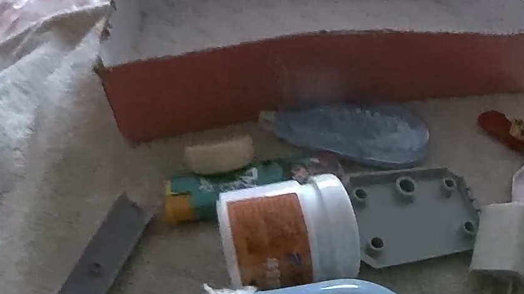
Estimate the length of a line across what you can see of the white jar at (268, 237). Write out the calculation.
Physical span ≈ 4.4 cm
Endpoints: (222, 245), (356, 223)
Span in the image = √((356 − 222)² + (245 − 223)²) = 136 px
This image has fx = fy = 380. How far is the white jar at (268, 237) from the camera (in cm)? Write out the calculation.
Depth = focal length × physical span ÷ span in the image = 380 × 4.4 ÷ 136 = 12.3 cm
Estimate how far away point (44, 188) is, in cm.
16.3
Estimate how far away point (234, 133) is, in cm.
18.9
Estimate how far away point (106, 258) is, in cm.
14.2
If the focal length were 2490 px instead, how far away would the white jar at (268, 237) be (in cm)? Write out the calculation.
Depth = focal length × physical span ÷ span in the image = 2490 × 4.4 ÷ 136 = 80.6 cm
